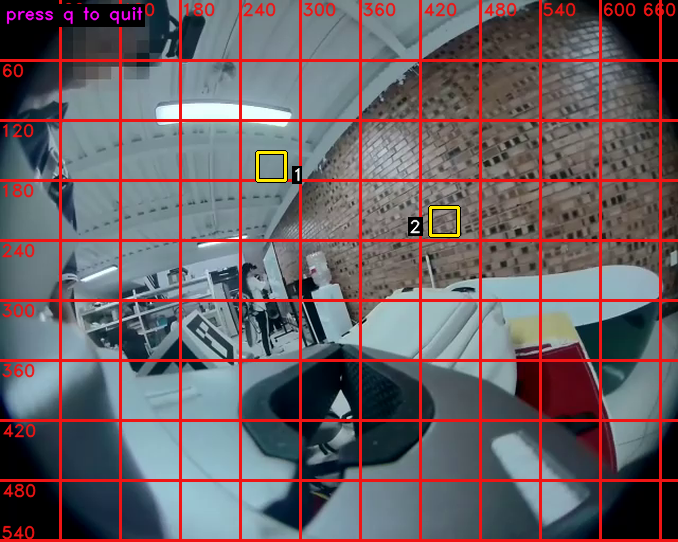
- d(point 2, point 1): 2.56 m
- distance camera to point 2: 1.05 m
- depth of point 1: 2.20 m
